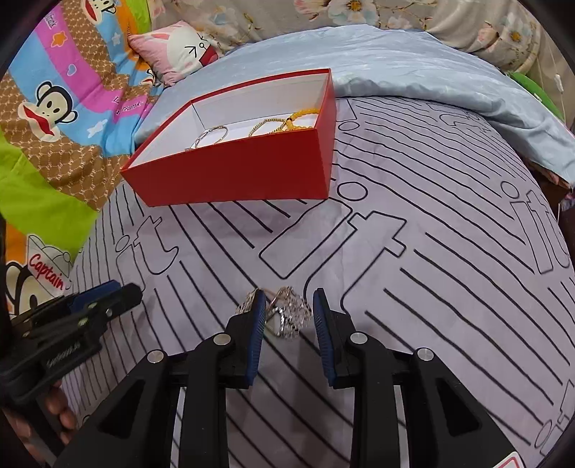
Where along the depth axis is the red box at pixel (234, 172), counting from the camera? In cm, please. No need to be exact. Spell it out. seventeen centimetres
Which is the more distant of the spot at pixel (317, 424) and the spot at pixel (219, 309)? the spot at pixel (219, 309)
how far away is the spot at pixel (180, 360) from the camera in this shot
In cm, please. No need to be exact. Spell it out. seven centimetres
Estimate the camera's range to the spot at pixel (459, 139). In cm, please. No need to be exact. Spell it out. nineteen centimetres
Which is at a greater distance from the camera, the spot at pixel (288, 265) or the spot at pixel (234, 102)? the spot at pixel (234, 102)
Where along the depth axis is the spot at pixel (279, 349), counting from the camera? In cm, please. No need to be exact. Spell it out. thirteen centimetres
